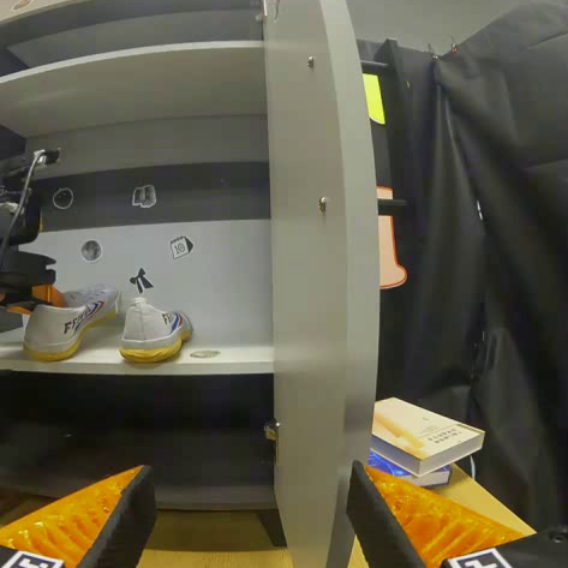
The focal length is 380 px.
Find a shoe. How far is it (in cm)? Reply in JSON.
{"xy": [156, 330], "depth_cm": 40.5}
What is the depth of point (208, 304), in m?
0.68
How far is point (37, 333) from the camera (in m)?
0.41
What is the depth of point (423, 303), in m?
0.98
